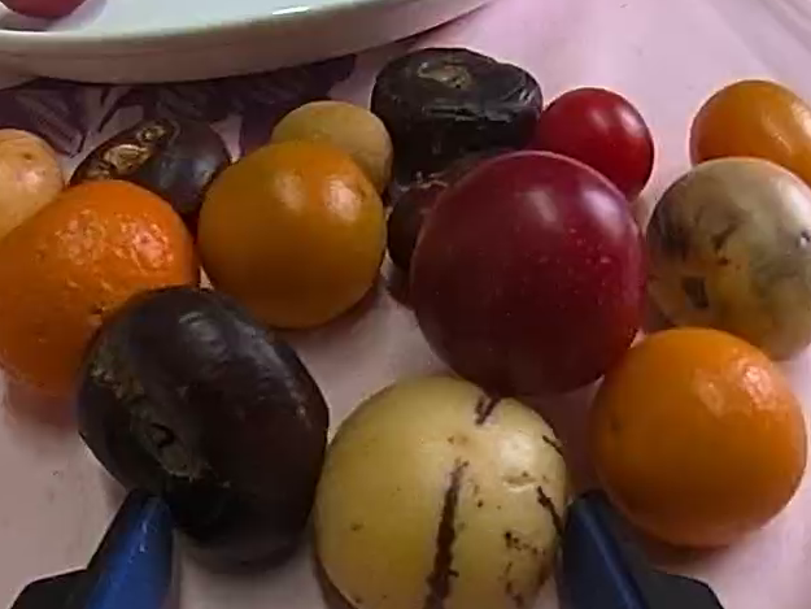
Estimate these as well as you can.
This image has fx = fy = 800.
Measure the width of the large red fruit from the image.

3.9 cm

